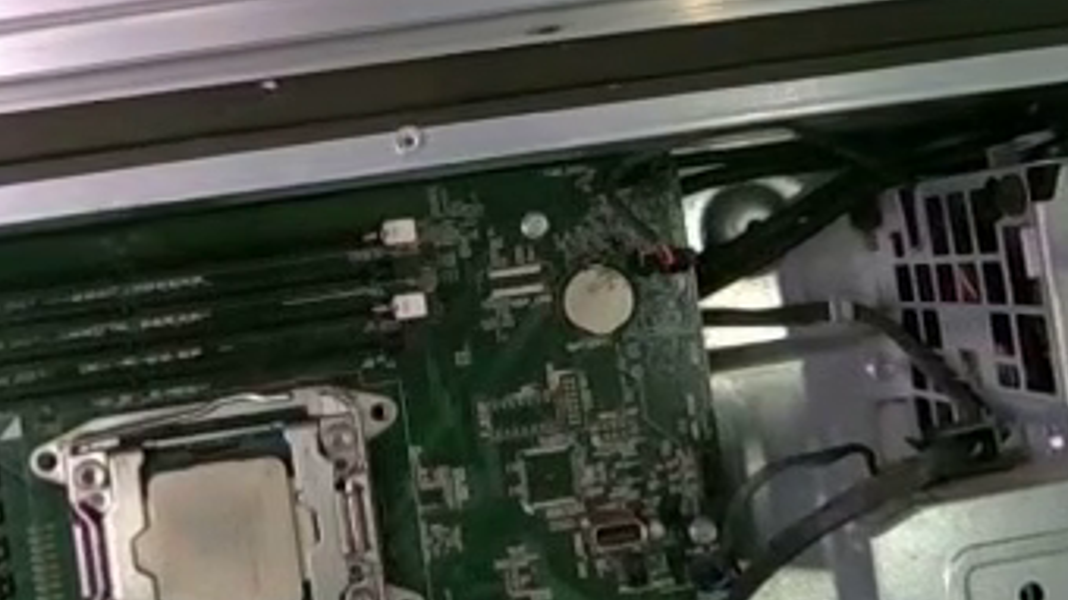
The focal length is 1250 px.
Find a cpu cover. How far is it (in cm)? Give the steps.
Position in the image: (340, 548)
Opposite edges: (76, 555), (372, 513)
Size in the image = √((372 - 76)² + (555 - 513)²) = 299 px
Real size ≈ 8.2 cm
Depth = focal length × real size / size in the image = 1250 × 8.2 / 299 = 34.3 cm
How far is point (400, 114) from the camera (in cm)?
21.1
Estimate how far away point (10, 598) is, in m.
0.346
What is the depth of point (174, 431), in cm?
34.9
